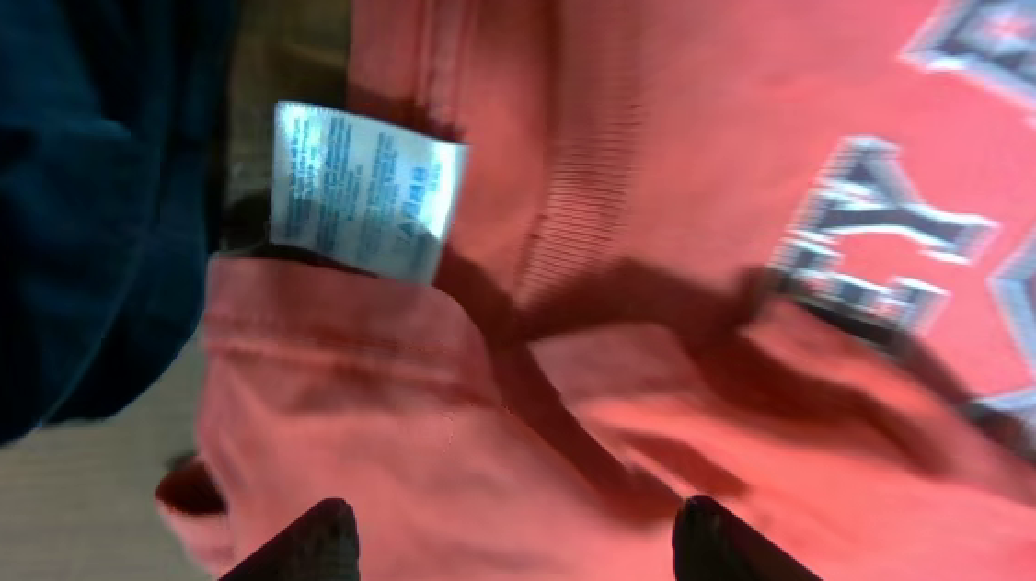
If you ran np.flipud on the photo, which side would the black garment near 78,68 appear on, right or left?
[1] right [2] left
=> [2]
Which direction, right or left, would you tug the orange-red garment near 720,133 to get it nearer the middle of the image?
[1] left [2] right
=> [1]
